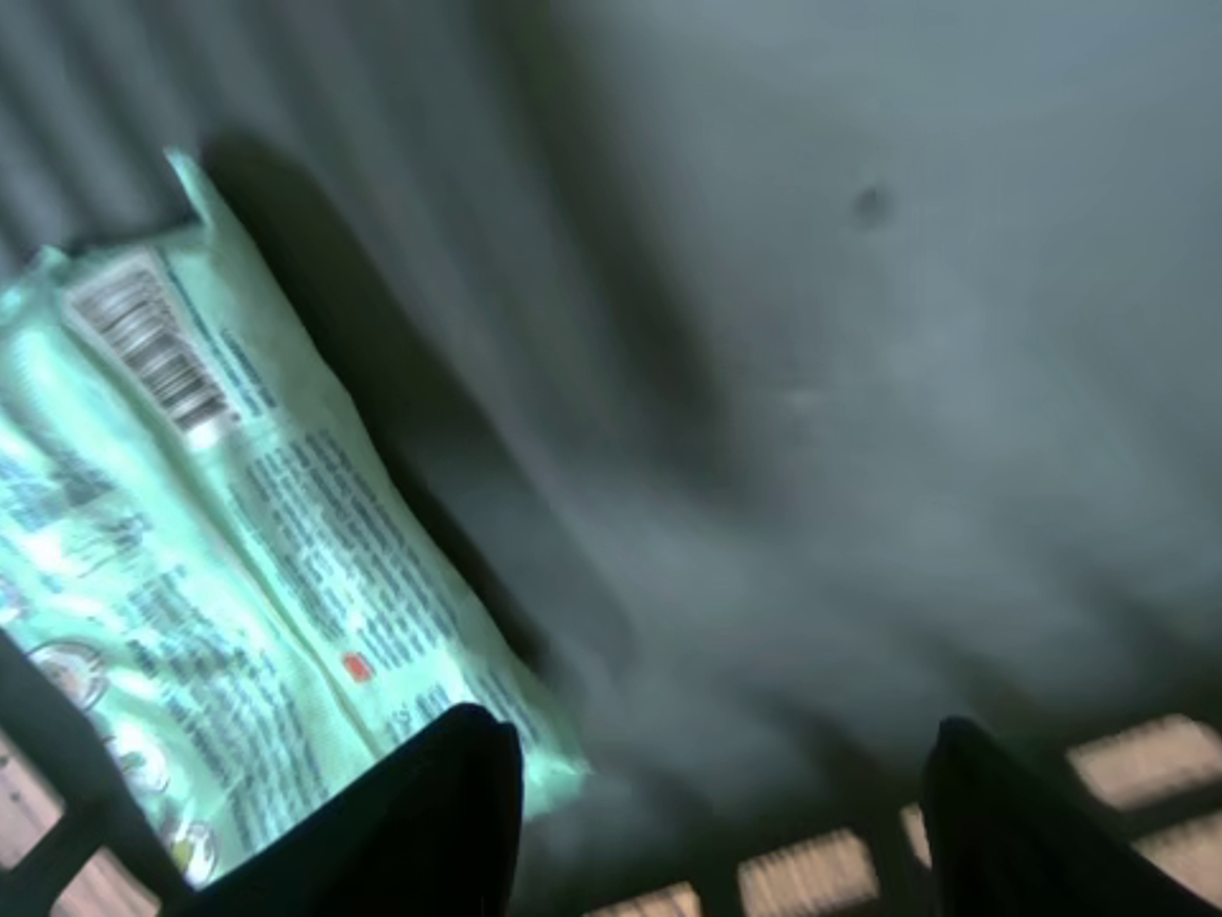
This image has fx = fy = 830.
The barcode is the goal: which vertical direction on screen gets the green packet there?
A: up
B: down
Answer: A
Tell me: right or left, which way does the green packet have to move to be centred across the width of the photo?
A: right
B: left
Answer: A
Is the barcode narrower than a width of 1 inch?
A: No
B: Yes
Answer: B
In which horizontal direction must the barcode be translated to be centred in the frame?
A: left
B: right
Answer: B
